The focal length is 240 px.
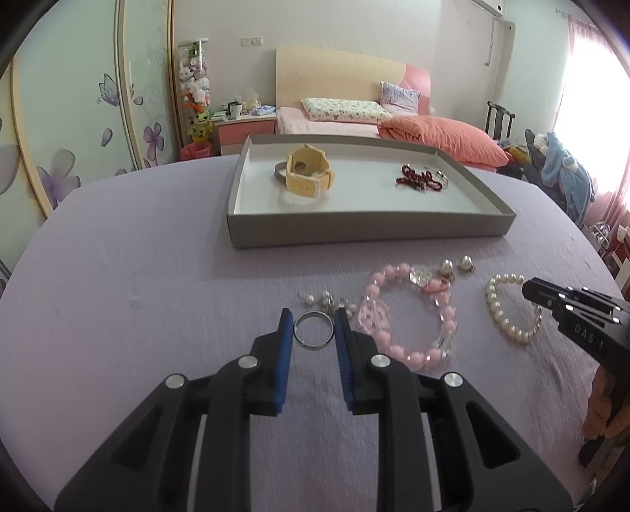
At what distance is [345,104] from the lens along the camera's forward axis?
161.2cm

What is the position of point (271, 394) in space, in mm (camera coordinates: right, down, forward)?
(-12, 40, 62)

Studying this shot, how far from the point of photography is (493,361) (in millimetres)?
131

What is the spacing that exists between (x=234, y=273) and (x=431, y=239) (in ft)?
0.612

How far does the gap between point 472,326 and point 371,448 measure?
119mm

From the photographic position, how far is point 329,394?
12.1 centimetres

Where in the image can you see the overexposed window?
(591, 91)

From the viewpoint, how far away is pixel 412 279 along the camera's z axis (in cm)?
17.8

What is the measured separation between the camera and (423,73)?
165.8 cm

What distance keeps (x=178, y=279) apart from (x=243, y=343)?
7.9cm

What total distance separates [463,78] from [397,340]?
3004 millimetres

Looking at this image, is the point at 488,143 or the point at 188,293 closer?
the point at 188,293

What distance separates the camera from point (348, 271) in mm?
188

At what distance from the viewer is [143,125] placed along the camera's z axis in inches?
41.37

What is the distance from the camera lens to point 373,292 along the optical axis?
0.166 m

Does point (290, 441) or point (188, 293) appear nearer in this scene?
point (290, 441)

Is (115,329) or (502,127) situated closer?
(115,329)

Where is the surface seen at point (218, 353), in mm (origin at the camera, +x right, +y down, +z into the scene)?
(-59, 59, 133)
